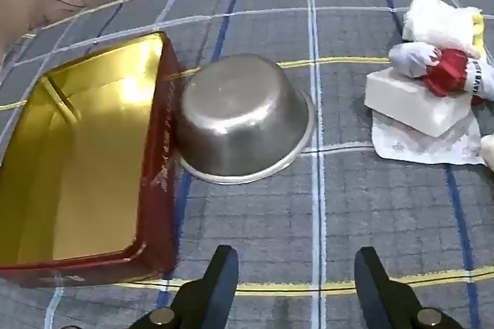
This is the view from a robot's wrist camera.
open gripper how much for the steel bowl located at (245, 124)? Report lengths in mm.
About 113 mm.
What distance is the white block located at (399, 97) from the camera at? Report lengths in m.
About 0.232 m.
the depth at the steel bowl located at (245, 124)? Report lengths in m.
About 0.234 m.
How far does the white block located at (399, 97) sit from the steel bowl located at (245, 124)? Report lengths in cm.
About 11.6 cm.
